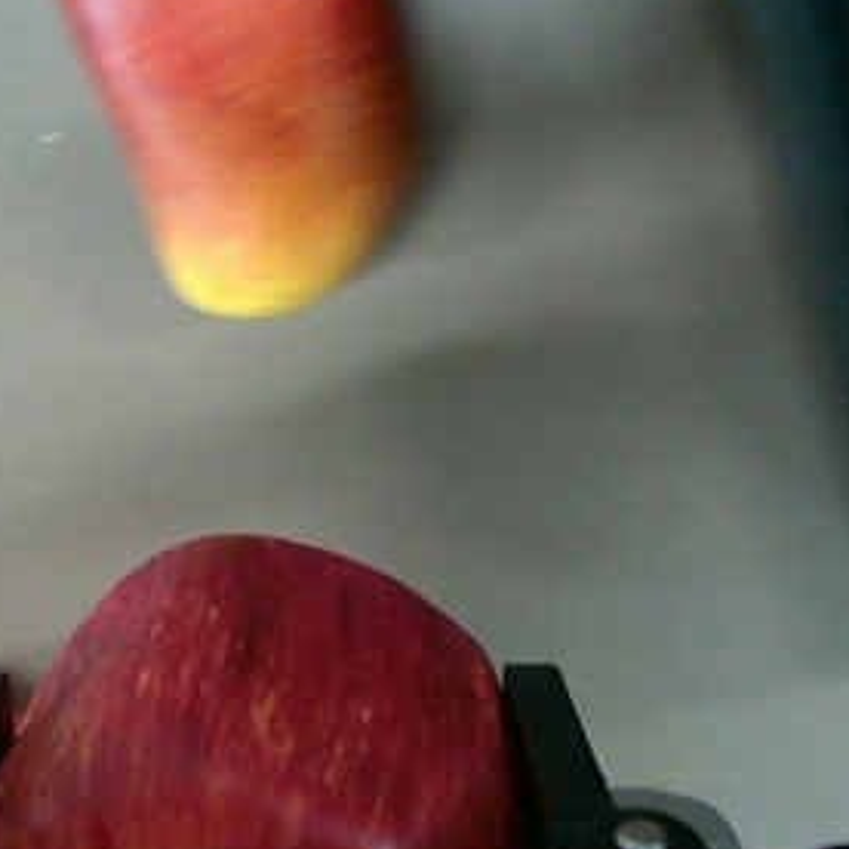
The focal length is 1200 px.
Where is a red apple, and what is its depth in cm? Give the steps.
Location: (256, 792)
Edges: (4, 764), (512, 764)
Span in the image = 512 - 4 = 508 px
Real span: about 5.5 cm
Depth = focal length * real span / span in the image = 1200 * 5.5 / 508 = 13.0 cm
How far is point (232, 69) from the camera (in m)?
0.208
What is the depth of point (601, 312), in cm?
27.6
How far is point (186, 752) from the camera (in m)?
0.123
